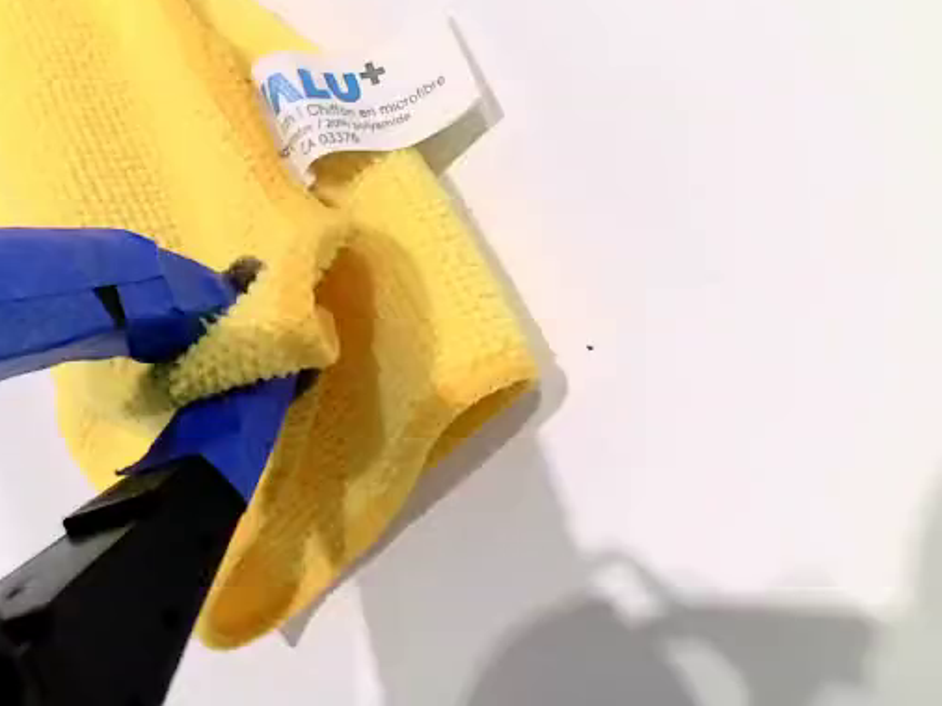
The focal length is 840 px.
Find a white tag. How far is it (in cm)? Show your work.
Pixel: (388, 99)
Endpoints: (271, 125), (462, 55)
Size in pixels = √((462 - 271)² + (125 - 55)²) = 203 px
Actual size ≈ 3.2 cm
Distance from the camera = focal length · actual size / size in pixels = 840 · 3.2 / 203 = 13.2 cm
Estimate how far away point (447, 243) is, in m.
0.126
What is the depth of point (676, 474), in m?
0.120
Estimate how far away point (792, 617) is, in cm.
11.3
